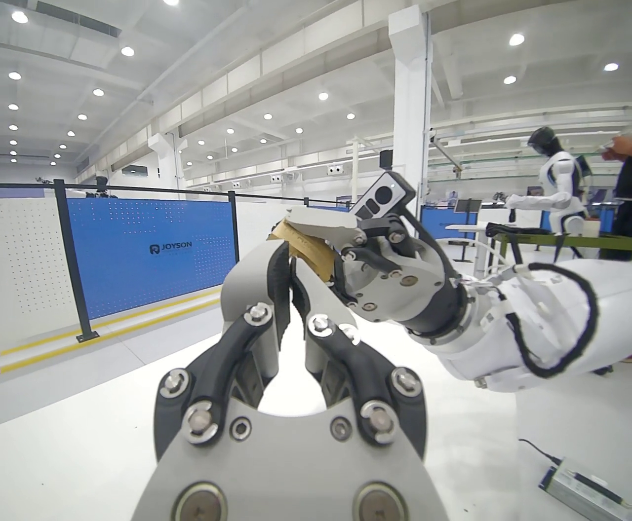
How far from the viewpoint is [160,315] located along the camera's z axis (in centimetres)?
205.7

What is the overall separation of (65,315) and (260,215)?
6.900ft

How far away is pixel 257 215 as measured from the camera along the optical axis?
9.779ft

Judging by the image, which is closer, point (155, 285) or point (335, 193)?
point (155, 285)

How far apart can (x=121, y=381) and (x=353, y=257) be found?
507 mm

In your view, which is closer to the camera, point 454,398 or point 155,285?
point 454,398

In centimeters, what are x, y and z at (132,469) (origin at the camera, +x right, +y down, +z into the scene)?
(-20.3, 25.3, 26.5)

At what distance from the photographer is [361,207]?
25.1 centimetres

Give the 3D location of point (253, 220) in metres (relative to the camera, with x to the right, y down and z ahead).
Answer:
(-0.568, -0.525, 2.925)

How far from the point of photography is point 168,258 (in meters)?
2.150

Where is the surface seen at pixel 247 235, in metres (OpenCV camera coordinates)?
(-0.630, -0.336, 2.876)

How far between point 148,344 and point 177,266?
0.812 m

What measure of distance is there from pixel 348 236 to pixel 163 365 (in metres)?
0.501

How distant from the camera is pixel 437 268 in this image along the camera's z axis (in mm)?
162

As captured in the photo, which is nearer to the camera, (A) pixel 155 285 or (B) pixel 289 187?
(A) pixel 155 285

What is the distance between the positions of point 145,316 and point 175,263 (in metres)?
0.524

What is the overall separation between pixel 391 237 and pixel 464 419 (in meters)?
0.370

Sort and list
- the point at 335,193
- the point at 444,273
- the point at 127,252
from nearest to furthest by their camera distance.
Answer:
the point at 444,273 < the point at 127,252 < the point at 335,193

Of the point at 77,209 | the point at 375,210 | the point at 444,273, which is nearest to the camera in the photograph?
the point at 444,273

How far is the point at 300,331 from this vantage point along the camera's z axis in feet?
2.005

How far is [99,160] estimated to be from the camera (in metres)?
6.332

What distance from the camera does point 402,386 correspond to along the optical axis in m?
0.068

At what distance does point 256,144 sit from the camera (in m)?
6.089
